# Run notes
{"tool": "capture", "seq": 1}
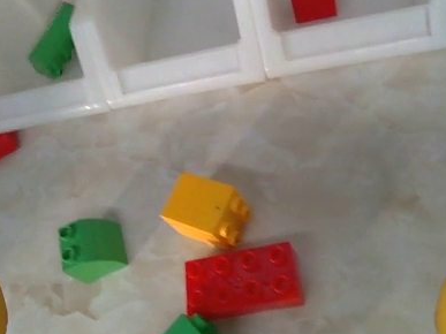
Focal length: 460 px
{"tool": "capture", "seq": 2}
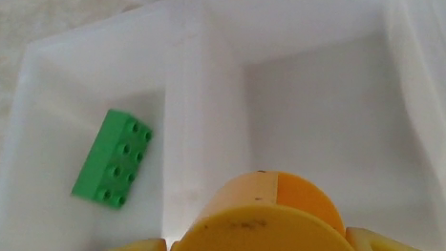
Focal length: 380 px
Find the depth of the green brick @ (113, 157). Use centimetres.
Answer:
I'd say 24.8 cm.
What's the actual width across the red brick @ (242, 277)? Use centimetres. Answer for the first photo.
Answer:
That'd be about 3.5 cm.
